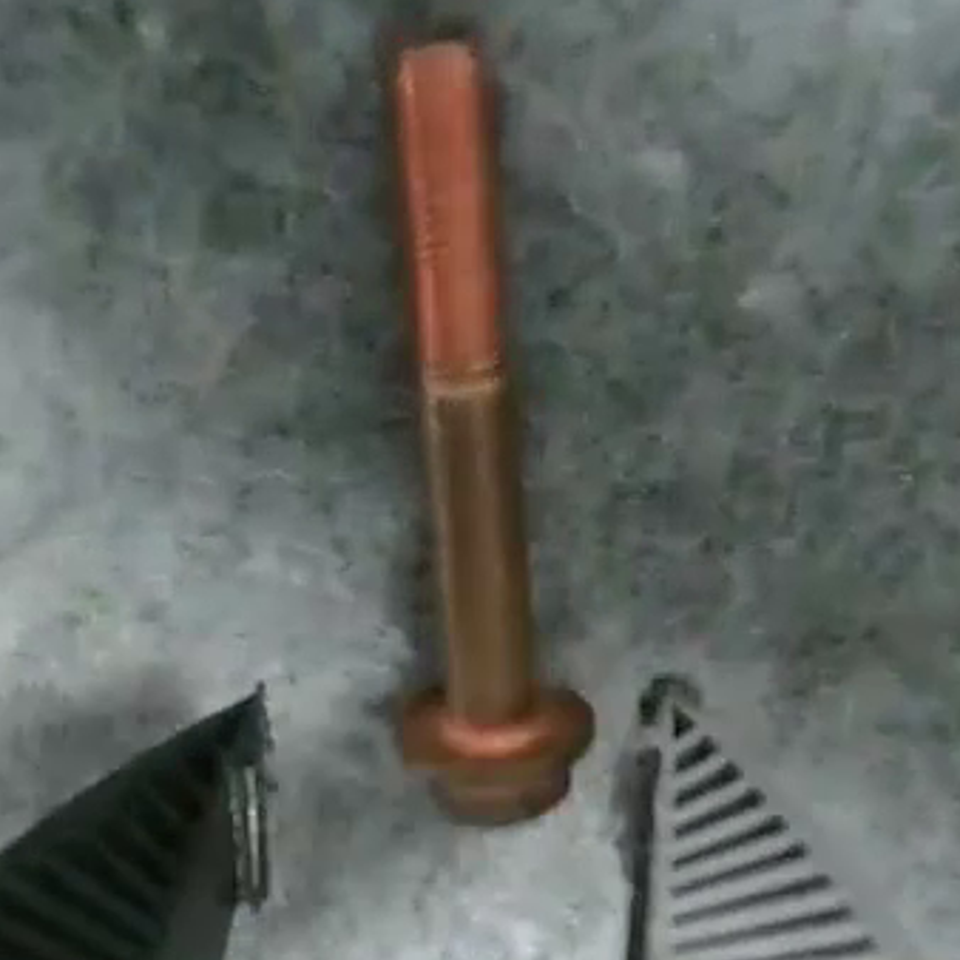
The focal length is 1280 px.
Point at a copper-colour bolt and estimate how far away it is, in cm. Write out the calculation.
Position in the image: (498, 739)
Edge pixels: (392, 104), (511, 821)
Size in pixels = √((511 - 392)² + (821 - 104)²) = 727 px
Physical size ≈ 8.0 cm
Depth = focal length × physical size / size in pixels = 1280 × 8.0 / 727 = 14.1 cm
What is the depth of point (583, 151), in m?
0.127
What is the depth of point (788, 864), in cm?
10.0
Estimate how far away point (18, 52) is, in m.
0.127
